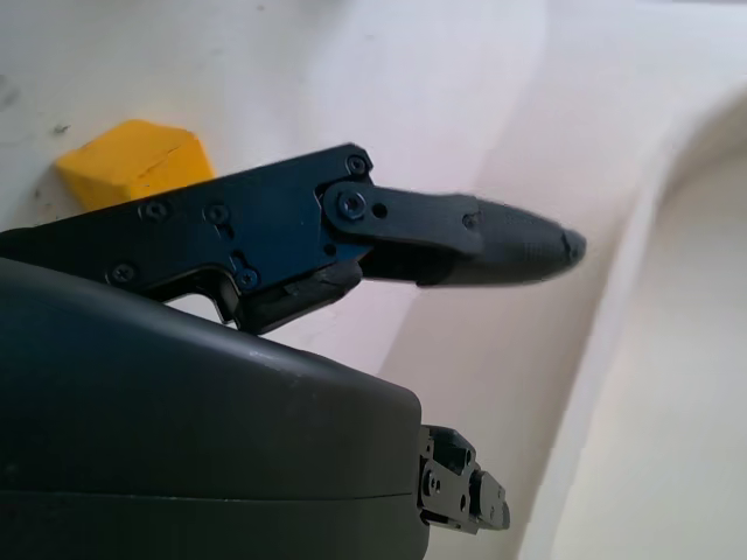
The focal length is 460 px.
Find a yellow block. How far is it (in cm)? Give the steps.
Location: (138, 160)
Edges: (63, 178), (198, 142)
Apparent size = √((198 − 63)² + (178 − 142)²) = 140 px
Actual size ≈ 6.3 cm
Depth = focal length × actual size / apparent size = 460 × 6.3 / 140 = 20.7 cm
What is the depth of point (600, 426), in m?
0.715
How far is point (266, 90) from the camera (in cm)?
29.8
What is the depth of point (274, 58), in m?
0.294
